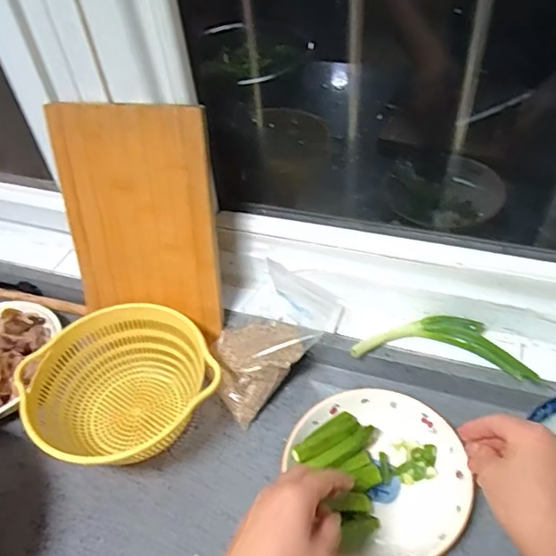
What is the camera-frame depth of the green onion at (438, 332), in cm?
58.6
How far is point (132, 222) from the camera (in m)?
0.583
